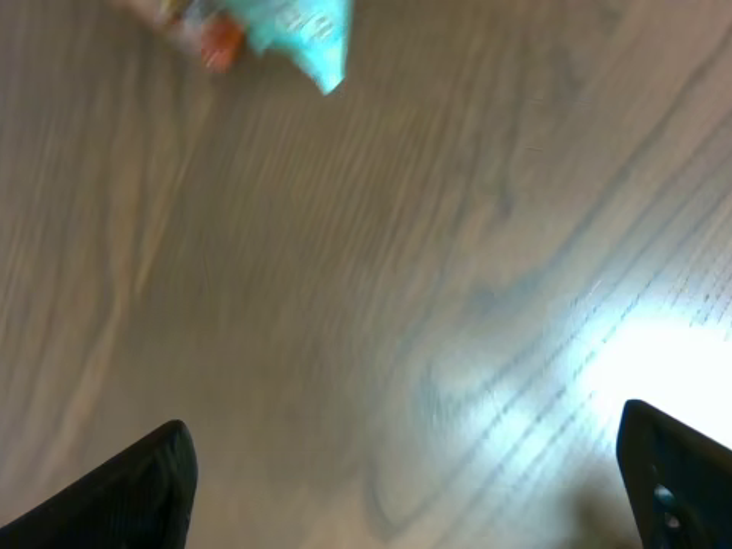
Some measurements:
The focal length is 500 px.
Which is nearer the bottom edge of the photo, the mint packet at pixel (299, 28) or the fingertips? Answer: the fingertips
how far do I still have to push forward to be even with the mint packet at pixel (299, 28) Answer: 19.1 centimetres
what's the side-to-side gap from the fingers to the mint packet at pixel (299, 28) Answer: 4.5 centimetres to the left
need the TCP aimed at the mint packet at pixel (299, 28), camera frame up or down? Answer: up
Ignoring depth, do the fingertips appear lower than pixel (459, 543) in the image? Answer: no
